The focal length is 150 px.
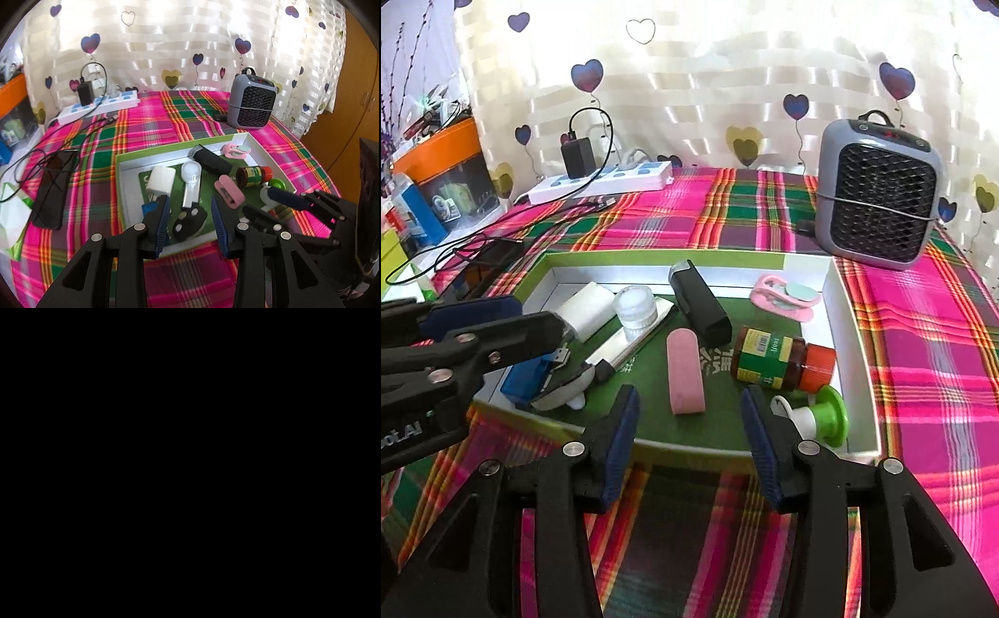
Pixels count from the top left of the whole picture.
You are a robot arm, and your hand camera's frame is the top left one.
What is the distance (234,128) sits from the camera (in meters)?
0.325

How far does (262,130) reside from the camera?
0.351 metres

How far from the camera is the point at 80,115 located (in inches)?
11.95

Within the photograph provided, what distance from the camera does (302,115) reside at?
2.169 feet

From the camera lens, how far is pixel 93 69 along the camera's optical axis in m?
0.311

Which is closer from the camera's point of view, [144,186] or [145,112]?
[144,186]

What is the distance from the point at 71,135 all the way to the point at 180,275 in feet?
1.188

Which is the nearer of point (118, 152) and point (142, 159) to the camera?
point (142, 159)

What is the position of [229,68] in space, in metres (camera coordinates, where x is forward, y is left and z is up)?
(0.452, -0.152, 0.347)

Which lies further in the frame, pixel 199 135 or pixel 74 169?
pixel 199 135

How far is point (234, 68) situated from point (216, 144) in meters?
0.404

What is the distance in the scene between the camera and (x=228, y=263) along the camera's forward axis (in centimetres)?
13.9

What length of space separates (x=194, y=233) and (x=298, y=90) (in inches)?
36.71

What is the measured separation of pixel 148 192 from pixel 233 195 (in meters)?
0.111

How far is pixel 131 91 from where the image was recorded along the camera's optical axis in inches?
15.09

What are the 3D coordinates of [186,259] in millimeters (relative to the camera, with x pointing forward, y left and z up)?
(140, 2, -113)

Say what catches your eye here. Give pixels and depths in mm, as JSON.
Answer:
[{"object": "white charger", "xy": [161, 181], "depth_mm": 187}, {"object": "white power strip", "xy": [99, 107], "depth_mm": 319}, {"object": "pink block", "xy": [228, 191], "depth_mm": 183}, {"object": "black case", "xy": [211, 161], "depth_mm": 214}, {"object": "pink clip", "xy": [236, 151], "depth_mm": 243}, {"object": "grey fan heater", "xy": [250, 104], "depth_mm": 276}]

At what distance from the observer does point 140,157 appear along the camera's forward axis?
0.206 m
